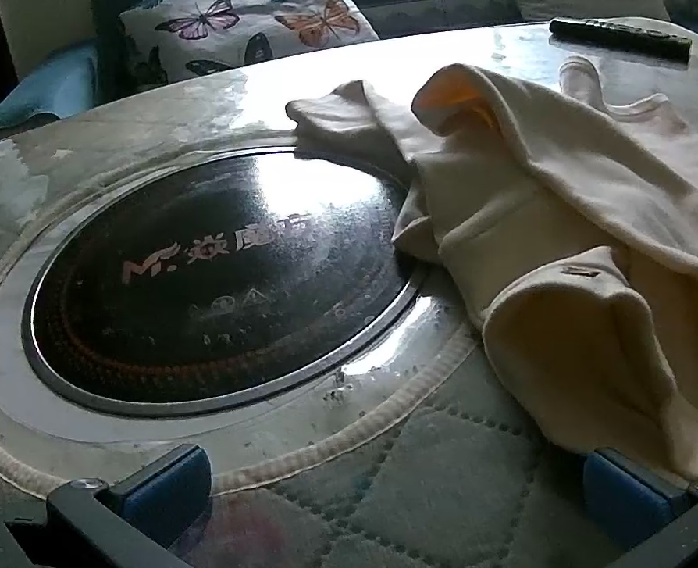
what depth is the surface at (149, 410) at
Answer in meters.
0.231 m
Where along the depth axis is the surface at (320, 554), counting from the camera, in meters?
0.169 m
whats closer to the camera the surface at (351, 238) or the surface at (214, 102)
the surface at (351, 238)
depth from camera for the surface at (320, 69)
Answer in meters.
0.540 m
Determine the additional camera distance of the surface at (62, 357) over the surface at (379, 465). Answer in meters.
0.072 m
